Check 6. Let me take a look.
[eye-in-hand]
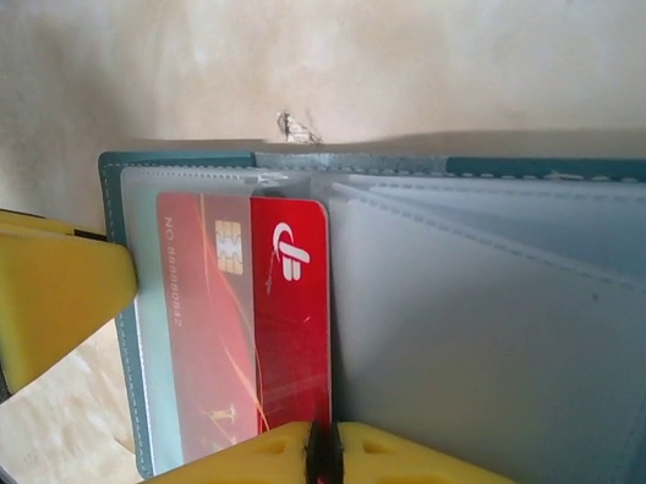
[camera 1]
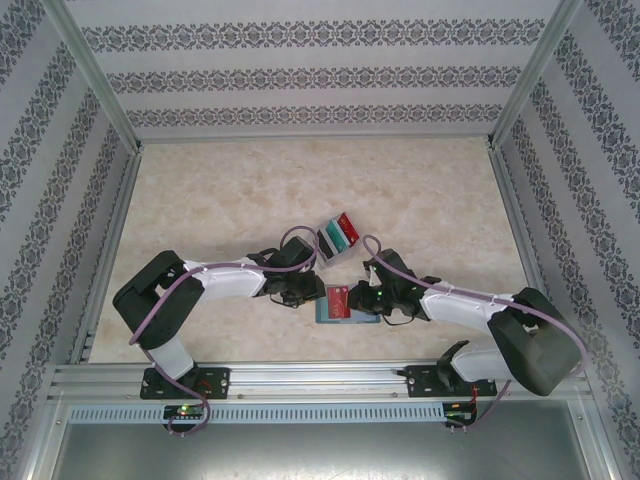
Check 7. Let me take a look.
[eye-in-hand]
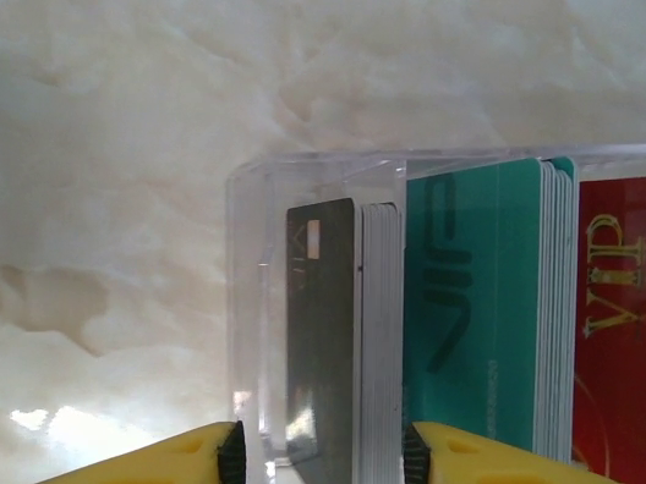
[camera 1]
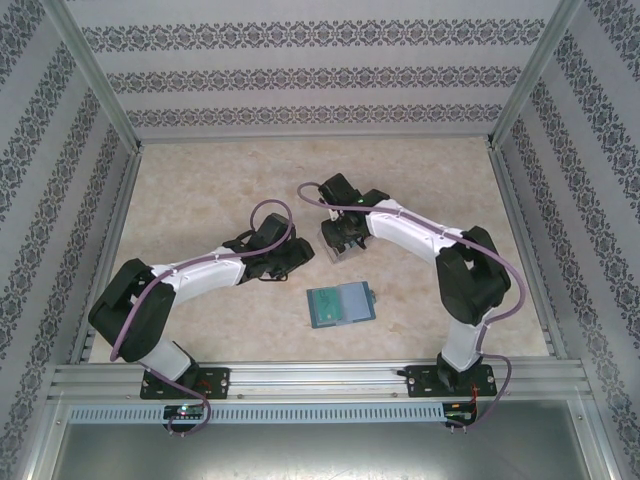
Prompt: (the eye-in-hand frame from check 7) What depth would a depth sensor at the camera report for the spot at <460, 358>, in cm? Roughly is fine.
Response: about 12 cm

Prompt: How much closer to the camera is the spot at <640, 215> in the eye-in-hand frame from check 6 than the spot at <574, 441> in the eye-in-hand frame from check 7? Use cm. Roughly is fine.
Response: 6 cm

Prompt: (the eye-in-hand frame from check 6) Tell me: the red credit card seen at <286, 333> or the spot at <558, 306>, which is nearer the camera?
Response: the spot at <558, 306>

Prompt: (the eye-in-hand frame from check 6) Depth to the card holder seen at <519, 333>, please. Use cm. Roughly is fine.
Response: about 7 cm

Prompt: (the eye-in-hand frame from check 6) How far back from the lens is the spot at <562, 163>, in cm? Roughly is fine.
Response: about 7 cm

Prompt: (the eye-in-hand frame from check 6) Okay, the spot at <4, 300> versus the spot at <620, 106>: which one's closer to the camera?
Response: the spot at <620, 106>

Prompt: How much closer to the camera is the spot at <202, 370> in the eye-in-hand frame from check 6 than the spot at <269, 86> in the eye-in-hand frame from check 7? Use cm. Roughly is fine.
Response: 5 cm

